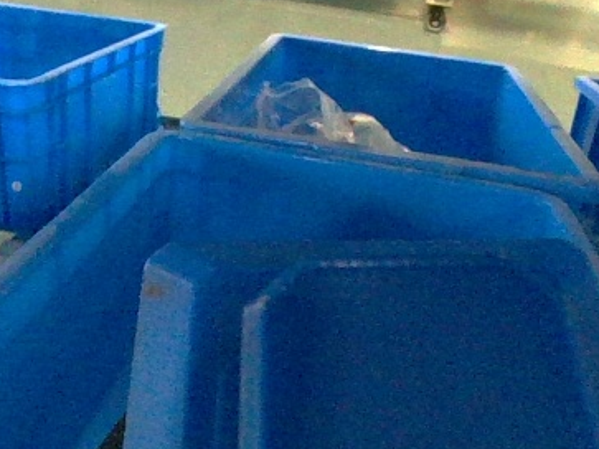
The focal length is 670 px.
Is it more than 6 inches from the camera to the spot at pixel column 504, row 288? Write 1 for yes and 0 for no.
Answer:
0
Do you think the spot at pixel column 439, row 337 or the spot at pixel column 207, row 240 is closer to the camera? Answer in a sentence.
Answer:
Checking the spot at pixel column 439, row 337 against the spot at pixel column 207, row 240, the one with less depth is the spot at pixel column 439, row 337.
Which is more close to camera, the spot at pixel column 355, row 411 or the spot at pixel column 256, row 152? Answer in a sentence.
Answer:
Of the spot at pixel column 355, row 411 and the spot at pixel column 256, row 152, the shallower in depth is the spot at pixel column 355, row 411.
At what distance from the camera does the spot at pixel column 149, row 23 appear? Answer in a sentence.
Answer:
Looking through the camera, the spot at pixel column 149, row 23 is about 39.0 inches away.
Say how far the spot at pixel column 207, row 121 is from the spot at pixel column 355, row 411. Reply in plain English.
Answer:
Straight-line distance, the spot at pixel column 207, row 121 to the spot at pixel column 355, row 411: 21.4 inches.
